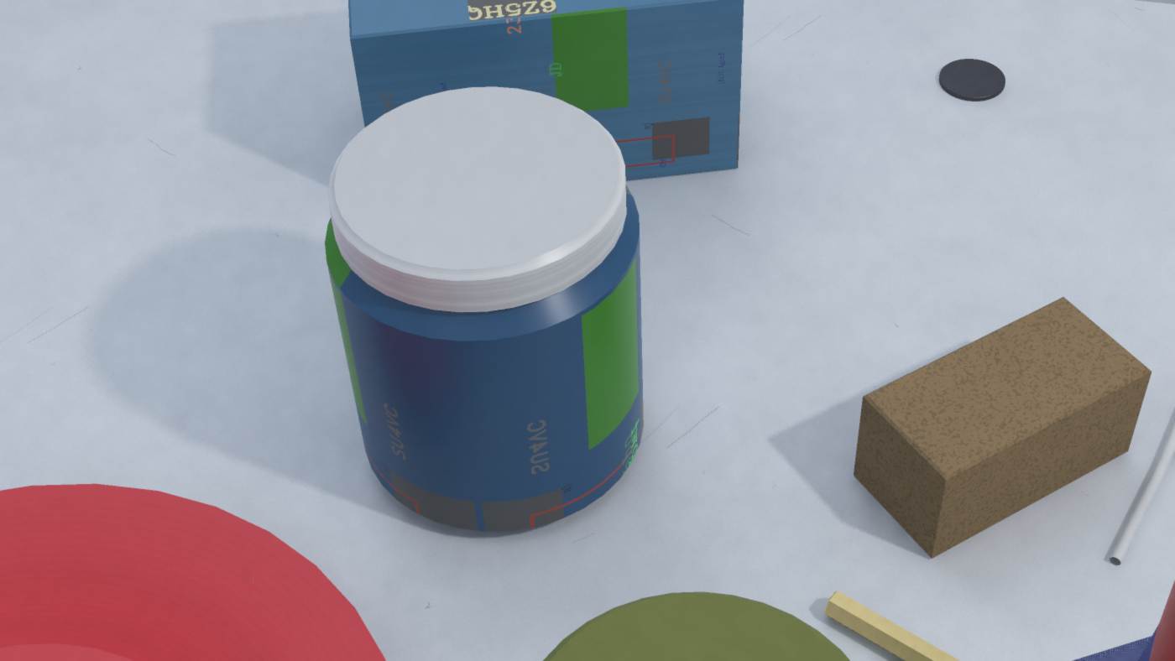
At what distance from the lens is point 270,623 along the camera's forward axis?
45.0 centimetres

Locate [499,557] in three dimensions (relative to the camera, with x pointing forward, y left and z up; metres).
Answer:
(0.479, 0.026, -0.066)

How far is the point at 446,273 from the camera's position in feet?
1.35

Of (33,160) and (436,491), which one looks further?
(33,160)

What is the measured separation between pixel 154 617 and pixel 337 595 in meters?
0.05

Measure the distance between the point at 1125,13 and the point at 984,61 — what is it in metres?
0.07

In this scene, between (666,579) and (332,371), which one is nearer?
(666,579)

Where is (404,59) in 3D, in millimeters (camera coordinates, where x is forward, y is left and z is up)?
(546, 61, 90)

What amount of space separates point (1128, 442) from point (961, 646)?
9.0 centimetres

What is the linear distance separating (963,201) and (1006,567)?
0.523 feet

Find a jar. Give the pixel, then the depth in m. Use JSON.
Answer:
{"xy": [489, 305], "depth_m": 0.418}

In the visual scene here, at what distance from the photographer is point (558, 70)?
0.56m

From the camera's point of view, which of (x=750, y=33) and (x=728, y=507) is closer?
(x=728, y=507)

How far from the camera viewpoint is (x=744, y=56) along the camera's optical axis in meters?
0.65

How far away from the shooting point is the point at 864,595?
0.46 m

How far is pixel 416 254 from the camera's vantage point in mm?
416

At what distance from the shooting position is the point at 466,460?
45.6 cm

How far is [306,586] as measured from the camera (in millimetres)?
454
